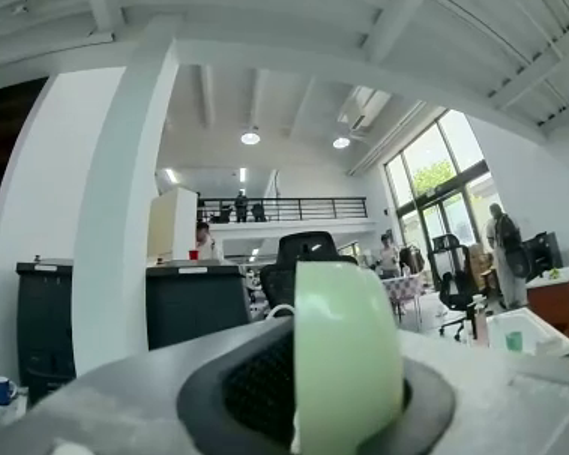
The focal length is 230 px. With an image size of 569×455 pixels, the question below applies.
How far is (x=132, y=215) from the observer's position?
0.812m

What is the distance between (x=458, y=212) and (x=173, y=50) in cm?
597.0

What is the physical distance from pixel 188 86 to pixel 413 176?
6.673 meters

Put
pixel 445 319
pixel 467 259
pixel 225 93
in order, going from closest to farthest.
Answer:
pixel 467 259 → pixel 445 319 → pixel 225 93

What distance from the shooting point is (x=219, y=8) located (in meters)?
1.071

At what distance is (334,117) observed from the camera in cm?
590.5

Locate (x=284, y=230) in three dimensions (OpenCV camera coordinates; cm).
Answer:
(-0.1, 9.3, 652.3)

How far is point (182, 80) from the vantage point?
4.791m

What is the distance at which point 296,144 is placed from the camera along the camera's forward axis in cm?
694.0

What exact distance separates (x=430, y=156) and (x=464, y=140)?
1.126 meters

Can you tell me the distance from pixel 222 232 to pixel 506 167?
671.3 cm

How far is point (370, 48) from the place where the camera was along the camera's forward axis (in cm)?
132.4

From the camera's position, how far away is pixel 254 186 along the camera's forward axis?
22.531 feet

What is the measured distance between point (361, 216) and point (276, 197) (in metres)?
2.778

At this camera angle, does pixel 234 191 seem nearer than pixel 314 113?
No

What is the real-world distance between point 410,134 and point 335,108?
2.240 metres

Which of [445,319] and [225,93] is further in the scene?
[225,93]

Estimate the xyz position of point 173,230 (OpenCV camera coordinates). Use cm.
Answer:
(-103.6, 4.3, 202.2)

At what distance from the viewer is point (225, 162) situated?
6.393 meters

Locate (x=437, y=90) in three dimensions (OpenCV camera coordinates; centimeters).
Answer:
(136.7, -120.2, 153.9)

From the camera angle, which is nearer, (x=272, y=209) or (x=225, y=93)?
(x=225, y=93)

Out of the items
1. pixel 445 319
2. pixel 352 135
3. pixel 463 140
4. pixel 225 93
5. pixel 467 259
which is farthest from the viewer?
pixel 352 135

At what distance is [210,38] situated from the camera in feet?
3.633
